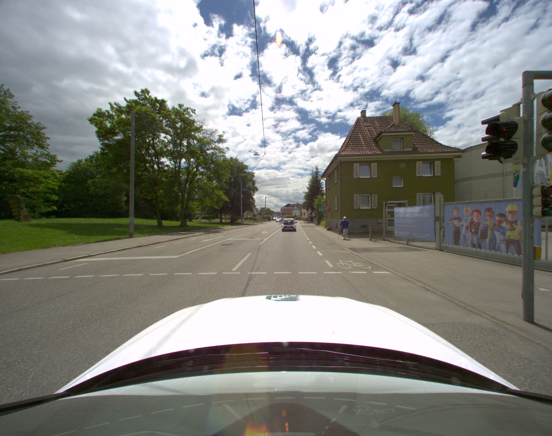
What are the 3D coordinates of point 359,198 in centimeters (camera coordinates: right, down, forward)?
(695, -159, 1802)

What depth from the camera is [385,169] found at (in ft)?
60.0

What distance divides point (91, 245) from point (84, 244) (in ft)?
1.37

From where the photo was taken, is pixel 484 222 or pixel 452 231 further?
pixel 452 231

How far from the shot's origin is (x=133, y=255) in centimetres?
950

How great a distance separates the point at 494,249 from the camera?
7010mm

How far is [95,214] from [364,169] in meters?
51.1

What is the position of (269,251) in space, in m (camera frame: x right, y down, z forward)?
(-0.48, 1.58, 9.59)

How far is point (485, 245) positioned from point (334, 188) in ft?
50.1

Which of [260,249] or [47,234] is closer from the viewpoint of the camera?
[260,249]

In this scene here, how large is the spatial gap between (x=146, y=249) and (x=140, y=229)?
1326 centimetres

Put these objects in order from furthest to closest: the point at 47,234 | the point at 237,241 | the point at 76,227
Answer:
the point at 76,227, the point at 47,234, the point at 237,241

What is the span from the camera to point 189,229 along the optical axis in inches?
1010

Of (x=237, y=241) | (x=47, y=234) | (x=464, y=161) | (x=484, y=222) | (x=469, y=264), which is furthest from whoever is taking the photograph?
(x=464, y=161)

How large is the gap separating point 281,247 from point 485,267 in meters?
7.51

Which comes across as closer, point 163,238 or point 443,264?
point 443,264

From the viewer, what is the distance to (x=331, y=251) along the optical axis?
9.49m

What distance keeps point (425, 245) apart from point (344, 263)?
5.94 m

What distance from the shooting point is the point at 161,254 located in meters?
9.46

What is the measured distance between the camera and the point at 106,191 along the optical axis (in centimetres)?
2263

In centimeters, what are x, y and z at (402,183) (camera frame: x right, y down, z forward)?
(1089, -291, 1829)

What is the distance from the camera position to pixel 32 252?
9742 mm

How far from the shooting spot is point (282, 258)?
25.6ft
